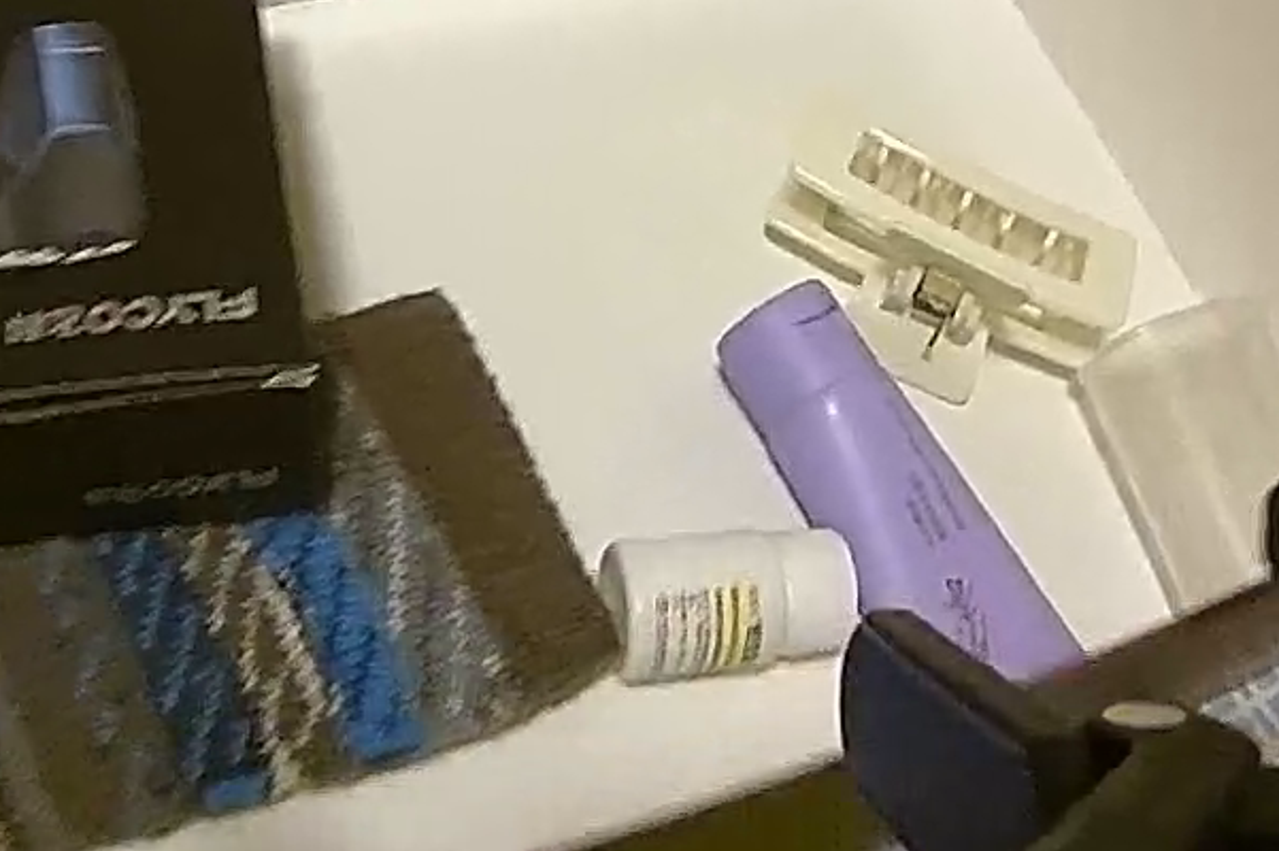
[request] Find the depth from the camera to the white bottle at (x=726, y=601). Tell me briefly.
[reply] I'd estimate 11.5 inches.
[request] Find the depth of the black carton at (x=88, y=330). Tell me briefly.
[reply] I'd estimate 10.7 inches.
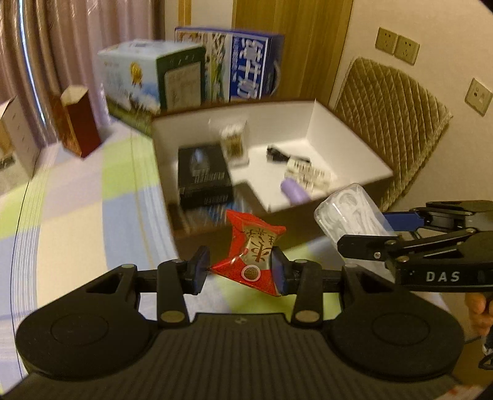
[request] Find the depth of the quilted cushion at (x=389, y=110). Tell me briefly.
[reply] I'd estimate 24.6 inches.
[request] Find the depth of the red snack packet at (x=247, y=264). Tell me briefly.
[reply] I'd estimate 5.5 inches.
